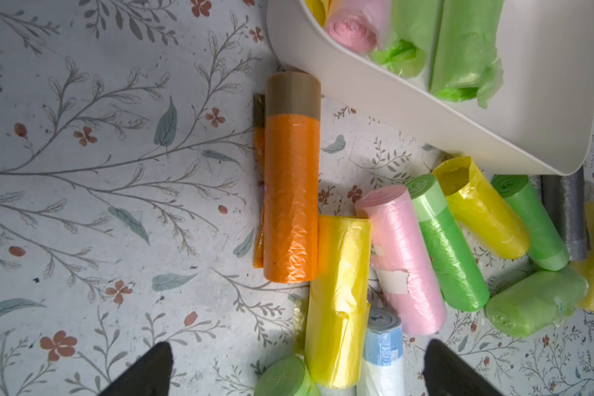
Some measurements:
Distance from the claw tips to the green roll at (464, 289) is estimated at 24.5 cm.
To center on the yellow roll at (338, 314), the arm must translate right.
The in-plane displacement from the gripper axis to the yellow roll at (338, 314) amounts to 3.3 cm to the right and 7.1 cm down.
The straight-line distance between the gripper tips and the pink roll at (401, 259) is 15.8 cm.
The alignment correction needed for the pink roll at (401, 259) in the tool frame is 9.2 cm to the right and 4.9 cm down.
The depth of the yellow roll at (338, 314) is 19.9 cm.
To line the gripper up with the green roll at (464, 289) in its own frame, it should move 17.5 cm to the right and 10.1 cm down.
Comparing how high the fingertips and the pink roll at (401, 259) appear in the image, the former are lower.
